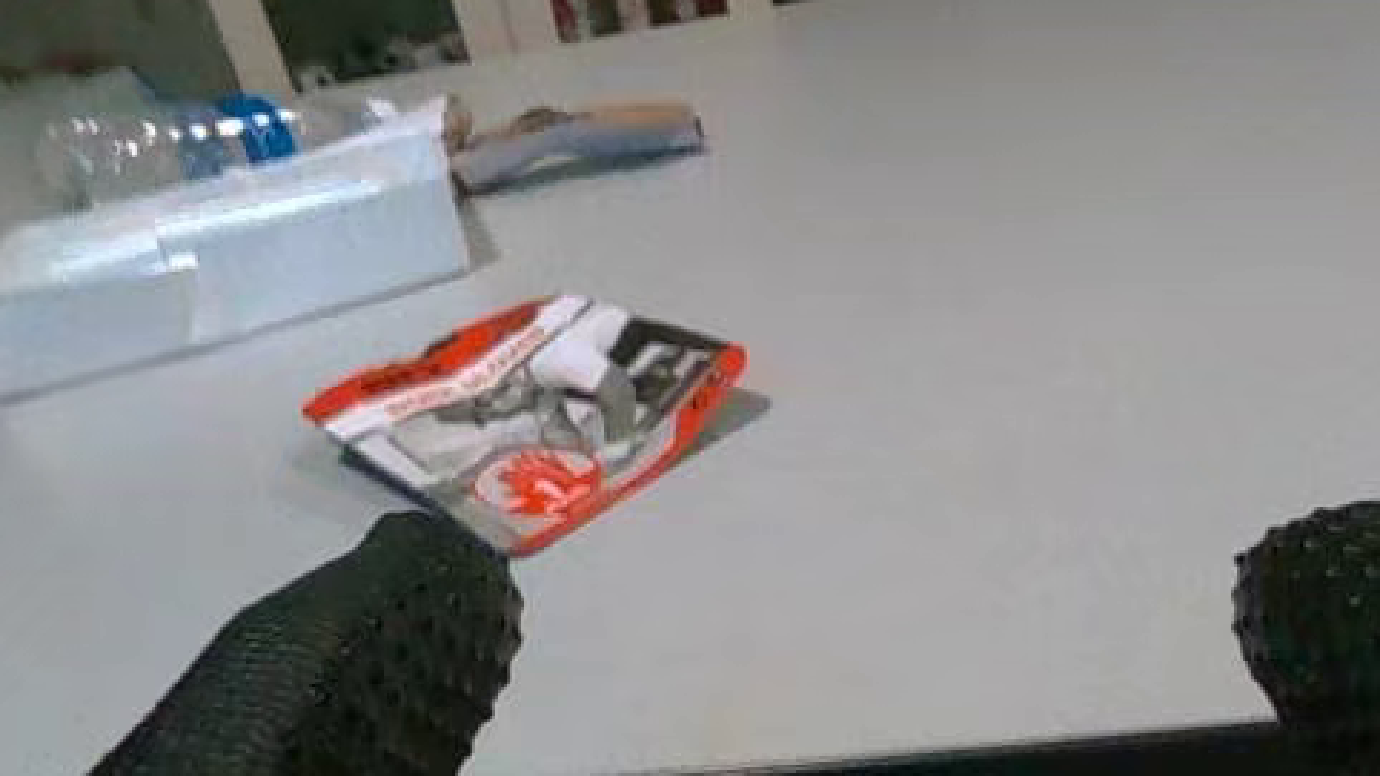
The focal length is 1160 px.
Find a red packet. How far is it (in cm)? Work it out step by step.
Position in the image: (525, 416)
Endpoints: (393, 486), (723, 339)
Size in pixels = √((723 - 393)² + (486 - 339)²) = 361 px
Real size ≈ 7.8 cm
Depth = focal length × real size / size in pixels = 1160 × 7.8 / 361 = 25.1 cm
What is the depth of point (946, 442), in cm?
23.9
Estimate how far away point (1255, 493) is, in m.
0.209
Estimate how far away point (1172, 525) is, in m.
0.205
